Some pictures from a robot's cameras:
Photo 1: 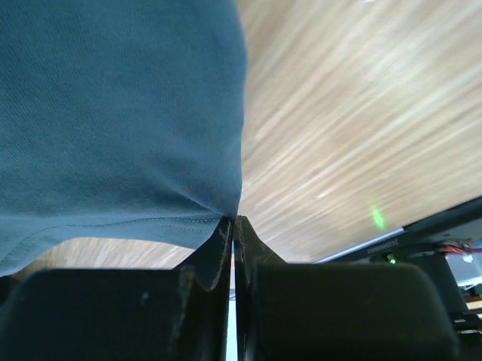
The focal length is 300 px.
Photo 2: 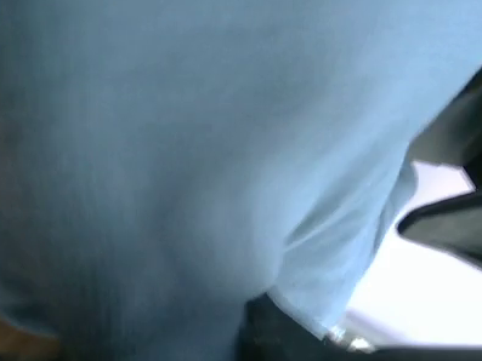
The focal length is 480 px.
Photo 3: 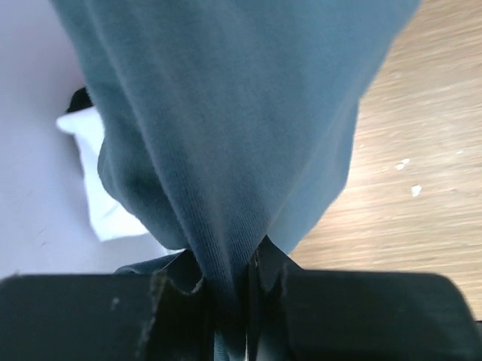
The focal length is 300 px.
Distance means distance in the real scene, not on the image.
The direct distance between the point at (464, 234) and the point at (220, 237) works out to 45.9cm.
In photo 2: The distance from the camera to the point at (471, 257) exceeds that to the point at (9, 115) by 13.1cm.
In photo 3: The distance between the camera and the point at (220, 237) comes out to 8.6cm.
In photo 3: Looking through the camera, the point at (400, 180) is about 40.5cm away.
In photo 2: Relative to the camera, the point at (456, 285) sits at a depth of 84.1cm.
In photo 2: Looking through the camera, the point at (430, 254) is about 84.1cm away.
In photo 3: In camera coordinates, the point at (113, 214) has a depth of 37.5cm.
